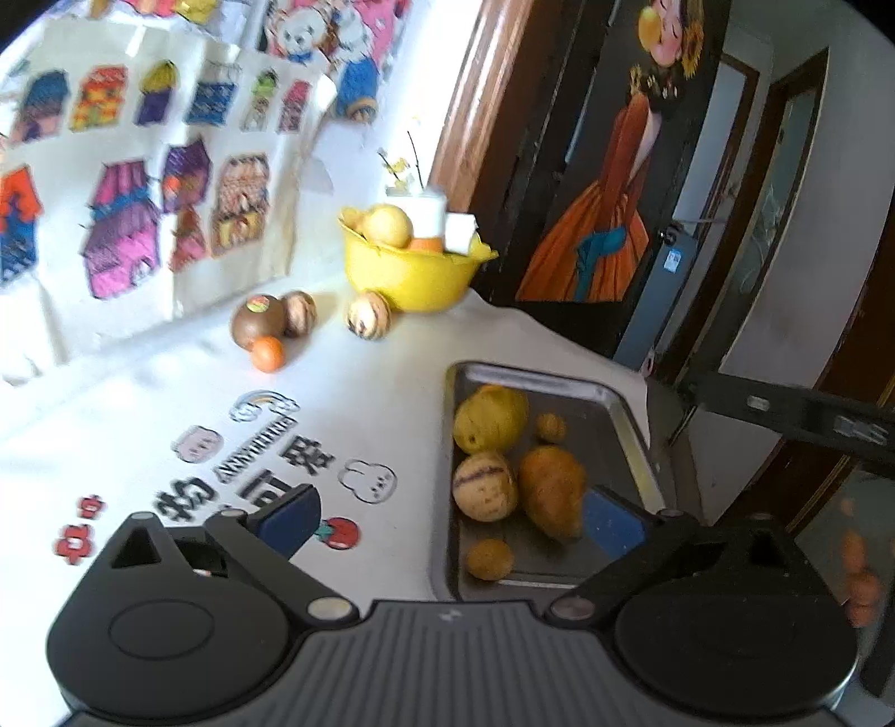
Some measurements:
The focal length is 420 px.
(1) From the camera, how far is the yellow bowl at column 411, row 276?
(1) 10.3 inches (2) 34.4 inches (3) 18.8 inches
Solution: 3
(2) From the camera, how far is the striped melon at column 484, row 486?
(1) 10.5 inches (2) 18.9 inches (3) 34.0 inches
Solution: 1
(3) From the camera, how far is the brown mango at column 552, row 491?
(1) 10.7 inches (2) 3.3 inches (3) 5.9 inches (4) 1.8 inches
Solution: 1
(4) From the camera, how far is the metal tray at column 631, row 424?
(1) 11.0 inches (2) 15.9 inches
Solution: 2
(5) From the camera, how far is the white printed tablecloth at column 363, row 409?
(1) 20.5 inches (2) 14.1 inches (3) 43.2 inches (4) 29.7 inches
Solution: 2
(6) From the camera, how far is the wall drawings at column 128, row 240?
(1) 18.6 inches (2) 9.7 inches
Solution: 2
